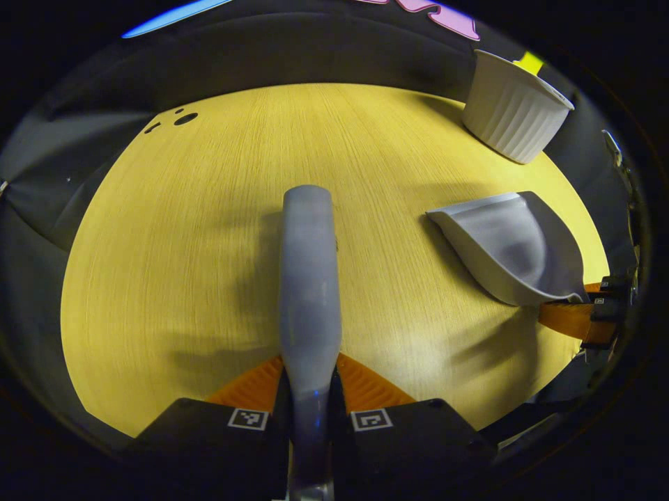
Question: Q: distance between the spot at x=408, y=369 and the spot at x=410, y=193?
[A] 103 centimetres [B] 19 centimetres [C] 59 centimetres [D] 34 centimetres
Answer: B

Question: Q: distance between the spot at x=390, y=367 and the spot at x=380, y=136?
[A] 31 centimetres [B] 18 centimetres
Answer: A

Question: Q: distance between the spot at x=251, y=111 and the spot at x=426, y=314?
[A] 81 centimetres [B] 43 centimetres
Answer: B

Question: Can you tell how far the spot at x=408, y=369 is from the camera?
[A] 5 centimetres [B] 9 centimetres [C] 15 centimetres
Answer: C

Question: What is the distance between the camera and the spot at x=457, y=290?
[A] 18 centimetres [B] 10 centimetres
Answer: A

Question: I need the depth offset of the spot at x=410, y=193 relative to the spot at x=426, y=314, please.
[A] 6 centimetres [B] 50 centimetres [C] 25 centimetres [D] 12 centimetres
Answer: A

